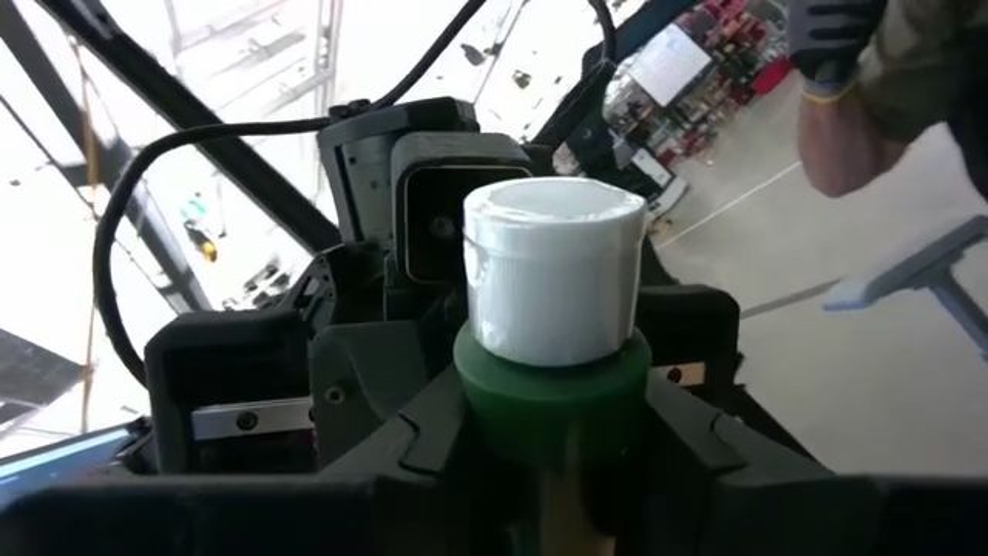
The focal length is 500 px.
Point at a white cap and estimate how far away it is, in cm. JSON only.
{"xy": [553, 229], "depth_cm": 6.5}
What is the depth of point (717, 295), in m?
0.193
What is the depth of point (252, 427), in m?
0.160
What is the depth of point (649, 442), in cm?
7.8
